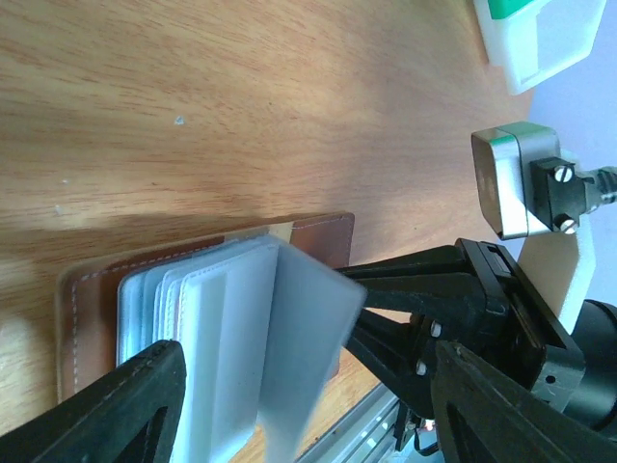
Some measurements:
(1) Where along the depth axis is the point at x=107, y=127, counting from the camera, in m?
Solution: 0.103 metres or so.
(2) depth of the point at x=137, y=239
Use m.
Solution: Its depth is about 0.118 metres.
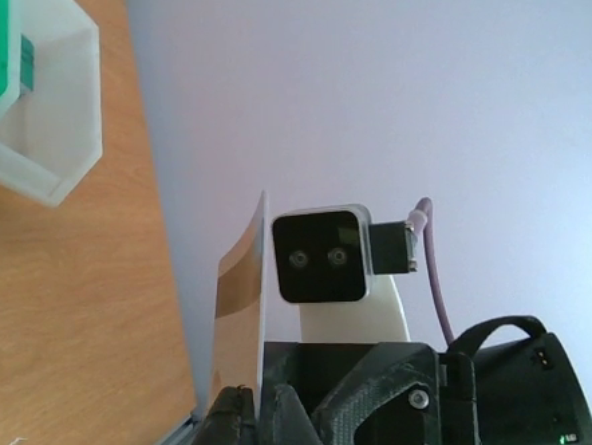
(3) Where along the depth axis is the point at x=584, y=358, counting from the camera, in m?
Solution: 0.693 metres or so.
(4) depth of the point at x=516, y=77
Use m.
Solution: Its depth is about 0.712 metres.
